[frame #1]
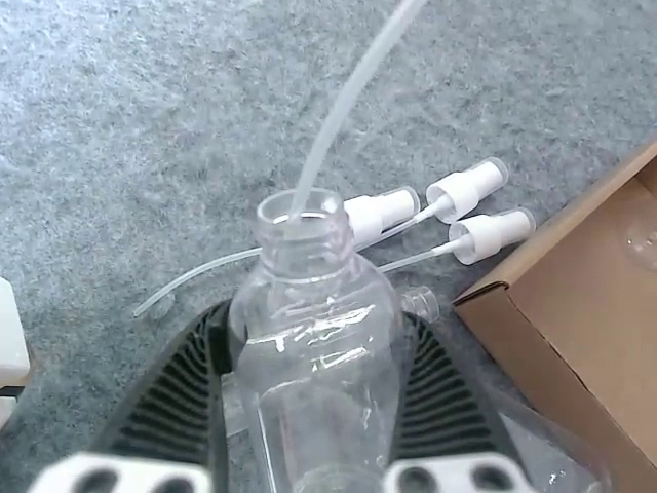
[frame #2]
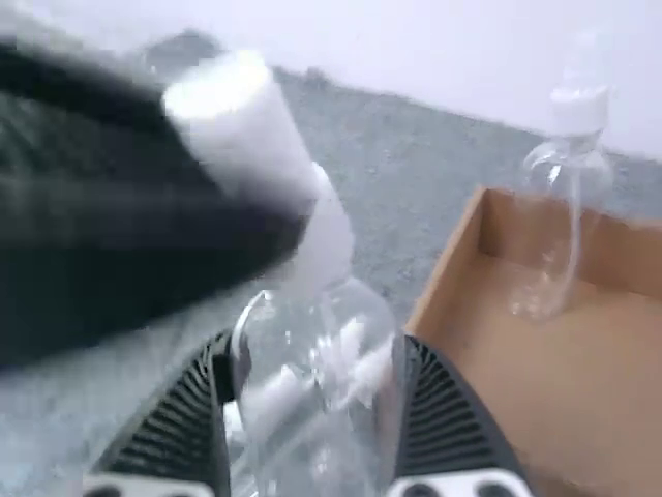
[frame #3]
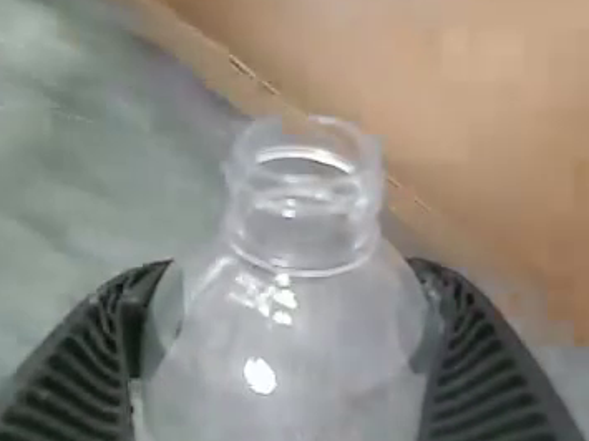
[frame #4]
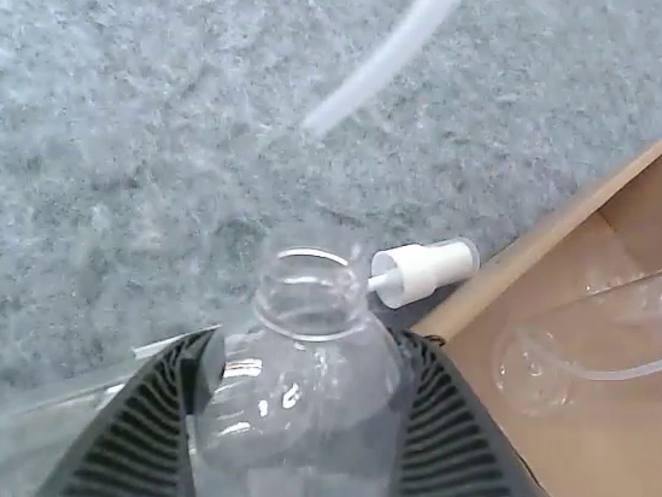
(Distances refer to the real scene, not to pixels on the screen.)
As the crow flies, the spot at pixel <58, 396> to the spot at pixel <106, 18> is 15.1 cm.
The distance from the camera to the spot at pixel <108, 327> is 18.8 cm.
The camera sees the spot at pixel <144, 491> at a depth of 8.3 cm.
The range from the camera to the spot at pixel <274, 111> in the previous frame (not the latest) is 23.9 cm.
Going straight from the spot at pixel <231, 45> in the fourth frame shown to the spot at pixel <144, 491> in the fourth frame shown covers 20.2 cm.
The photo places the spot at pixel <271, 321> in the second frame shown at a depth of 11.4 cm.
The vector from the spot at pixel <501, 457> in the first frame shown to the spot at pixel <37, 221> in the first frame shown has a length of 23.1 cm.
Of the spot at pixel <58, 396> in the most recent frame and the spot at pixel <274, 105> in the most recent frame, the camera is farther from the spot at pixel <274, 105> in the most recent frame.
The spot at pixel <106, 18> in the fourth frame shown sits 22.6 cm from the camera.
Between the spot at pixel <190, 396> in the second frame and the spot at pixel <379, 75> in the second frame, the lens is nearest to the spot at pixel <190, 396> in the second frame.
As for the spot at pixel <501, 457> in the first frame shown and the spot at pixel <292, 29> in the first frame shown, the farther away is the spot at pixel <292, 29> in the first frame shown.
